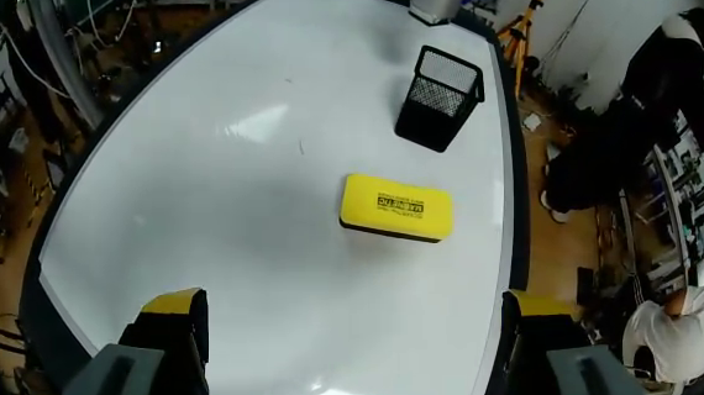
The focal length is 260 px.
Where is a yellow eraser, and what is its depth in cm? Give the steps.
Pixel: (379, 206)
Endpoints: (392, 235), (403, 184)
Span in the image = √((403 - 392)² + (235 - 184)²) = 52 px
Physical span ≈ 5.1 cm
Distance = focal length × physical span / span in the image = 260 × 5.1 / 52 = 25.5 cm
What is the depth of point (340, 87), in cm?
35.6
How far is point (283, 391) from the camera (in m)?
0.165
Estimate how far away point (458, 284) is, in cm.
23.8
